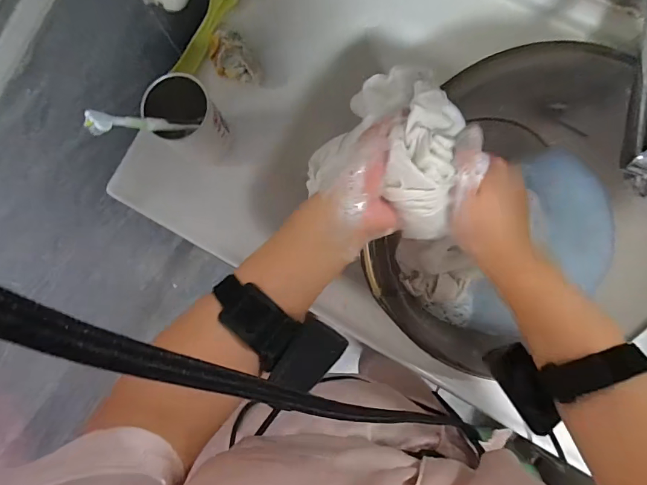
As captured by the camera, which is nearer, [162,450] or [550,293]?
[162,450]

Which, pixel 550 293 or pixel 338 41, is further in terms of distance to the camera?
pixel 338 41

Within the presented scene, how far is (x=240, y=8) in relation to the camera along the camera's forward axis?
0.542 meters

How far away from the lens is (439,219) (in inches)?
13.47

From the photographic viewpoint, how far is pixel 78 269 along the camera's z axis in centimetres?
81.0

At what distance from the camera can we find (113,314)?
0.971 m

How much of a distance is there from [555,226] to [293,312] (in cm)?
46.6

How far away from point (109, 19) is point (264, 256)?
55.0cm

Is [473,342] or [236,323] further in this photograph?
[473,342]

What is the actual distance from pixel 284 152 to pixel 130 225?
592 mm

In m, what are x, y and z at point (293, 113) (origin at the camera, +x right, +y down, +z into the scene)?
(-0.045, -0.184, 0.567)

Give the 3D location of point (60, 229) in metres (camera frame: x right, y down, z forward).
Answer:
(-0.513, -0.025, 0.741)

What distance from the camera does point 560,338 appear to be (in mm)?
309

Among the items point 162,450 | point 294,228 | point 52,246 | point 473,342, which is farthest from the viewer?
point 52,246

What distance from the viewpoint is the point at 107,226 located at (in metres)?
0.874

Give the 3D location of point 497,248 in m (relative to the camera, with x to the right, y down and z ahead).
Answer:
(0.135, 0.005, 0.327)

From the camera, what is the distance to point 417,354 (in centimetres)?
52.1

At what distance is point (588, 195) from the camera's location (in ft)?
1.872

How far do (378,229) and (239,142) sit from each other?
0.285 meters

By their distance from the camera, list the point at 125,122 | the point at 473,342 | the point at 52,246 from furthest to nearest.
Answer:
the point at 52,246
the point at 473,342
the point at 125,122

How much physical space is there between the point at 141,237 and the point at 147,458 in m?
0.899

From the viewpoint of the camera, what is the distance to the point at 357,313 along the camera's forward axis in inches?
20.28

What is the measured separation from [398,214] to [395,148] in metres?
0.055
